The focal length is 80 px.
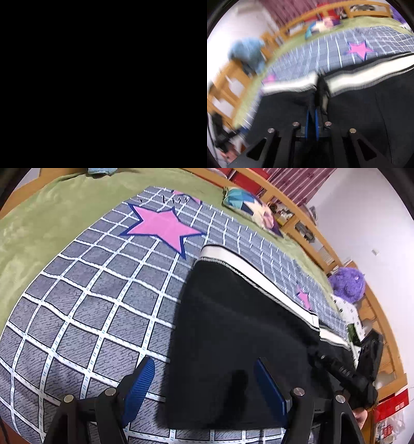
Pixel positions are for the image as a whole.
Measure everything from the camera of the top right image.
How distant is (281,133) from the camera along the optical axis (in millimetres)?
65

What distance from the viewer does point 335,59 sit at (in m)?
0.242

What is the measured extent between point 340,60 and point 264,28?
227.2 centimetres

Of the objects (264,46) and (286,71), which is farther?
(264,46)

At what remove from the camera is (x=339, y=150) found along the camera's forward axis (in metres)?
0.043

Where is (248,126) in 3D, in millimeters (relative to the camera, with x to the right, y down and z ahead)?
(-294, 179, 249)

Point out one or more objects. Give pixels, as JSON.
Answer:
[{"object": "black pants", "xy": [362, 103]}]

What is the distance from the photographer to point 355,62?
19.7cm

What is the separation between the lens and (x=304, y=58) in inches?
13.47

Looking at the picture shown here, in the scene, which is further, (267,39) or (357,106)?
(267,39)

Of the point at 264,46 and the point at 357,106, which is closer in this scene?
the point at 357,106

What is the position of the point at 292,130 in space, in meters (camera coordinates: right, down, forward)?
(-0.019, 0.043, 0.071)

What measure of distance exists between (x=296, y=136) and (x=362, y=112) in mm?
103

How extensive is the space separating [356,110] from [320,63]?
201 millimetres

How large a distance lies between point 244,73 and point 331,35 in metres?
0.897

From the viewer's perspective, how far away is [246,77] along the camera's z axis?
0.653 metres

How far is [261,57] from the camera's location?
0.736 meters

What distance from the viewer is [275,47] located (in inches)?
41.38
